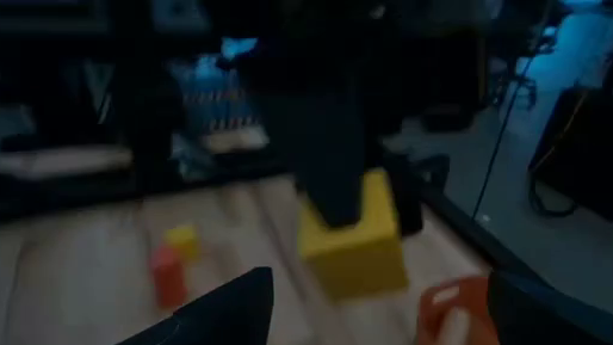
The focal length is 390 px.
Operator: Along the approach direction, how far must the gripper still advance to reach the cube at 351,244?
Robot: 10 mm
